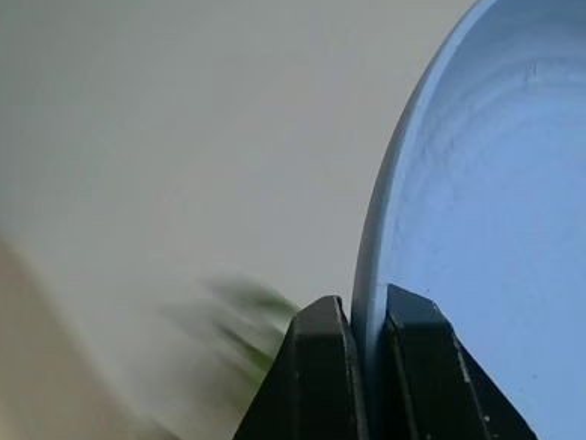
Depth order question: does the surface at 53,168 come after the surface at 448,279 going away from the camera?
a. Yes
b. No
a
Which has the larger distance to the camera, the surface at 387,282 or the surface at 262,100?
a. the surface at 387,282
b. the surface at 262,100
b
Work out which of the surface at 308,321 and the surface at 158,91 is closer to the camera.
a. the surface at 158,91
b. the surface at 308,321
b
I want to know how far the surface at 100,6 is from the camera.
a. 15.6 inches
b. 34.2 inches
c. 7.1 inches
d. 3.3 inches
b
